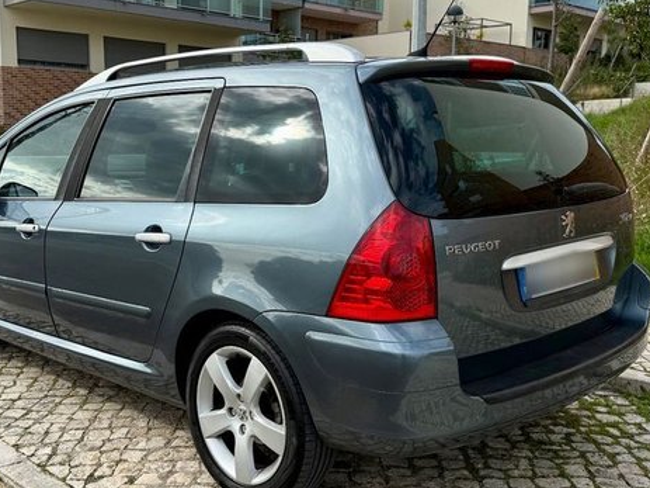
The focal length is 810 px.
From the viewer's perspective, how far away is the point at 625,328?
141 inches

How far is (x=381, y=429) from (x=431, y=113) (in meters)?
1.16

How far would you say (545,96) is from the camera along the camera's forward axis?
145 inches

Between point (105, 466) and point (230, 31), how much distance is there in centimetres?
2722

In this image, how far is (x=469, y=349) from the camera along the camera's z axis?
2884 mm

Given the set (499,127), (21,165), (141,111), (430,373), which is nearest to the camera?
(430,373)

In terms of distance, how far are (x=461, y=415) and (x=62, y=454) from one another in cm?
195

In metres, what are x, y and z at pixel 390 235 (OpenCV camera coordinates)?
(0.22, -0.03, 2.75)

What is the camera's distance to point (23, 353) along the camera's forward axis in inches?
208

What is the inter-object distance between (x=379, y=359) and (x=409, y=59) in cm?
119

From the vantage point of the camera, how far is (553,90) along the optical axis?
12.4 ft

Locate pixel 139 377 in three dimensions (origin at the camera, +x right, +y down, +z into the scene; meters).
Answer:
(-0.84, 0.61, 3.62)

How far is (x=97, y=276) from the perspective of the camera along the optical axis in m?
3.74

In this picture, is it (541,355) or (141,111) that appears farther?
(141,111)

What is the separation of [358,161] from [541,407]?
1.14 m

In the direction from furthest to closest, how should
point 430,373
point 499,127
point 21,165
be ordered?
1. point 21,165
2. point 499,127
3. point 430,373

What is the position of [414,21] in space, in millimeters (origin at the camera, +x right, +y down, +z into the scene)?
(1259, -3128, 11575)

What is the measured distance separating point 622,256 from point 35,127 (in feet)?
10.5

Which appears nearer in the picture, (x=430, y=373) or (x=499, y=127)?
(x=430, y=373)

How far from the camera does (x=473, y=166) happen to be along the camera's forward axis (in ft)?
9.92

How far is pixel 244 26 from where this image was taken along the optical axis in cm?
2815

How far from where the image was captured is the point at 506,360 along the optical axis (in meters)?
3.04

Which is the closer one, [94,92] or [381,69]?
[381,69]
